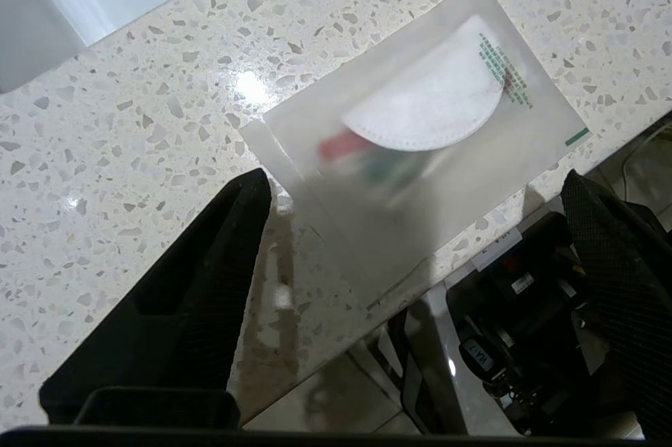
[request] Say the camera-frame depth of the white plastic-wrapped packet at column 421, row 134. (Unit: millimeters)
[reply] That's 149mm.
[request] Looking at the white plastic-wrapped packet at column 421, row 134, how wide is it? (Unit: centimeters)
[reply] About 6.8cm, judging by the image.
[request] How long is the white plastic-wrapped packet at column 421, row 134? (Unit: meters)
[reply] Estimated 0.098m.
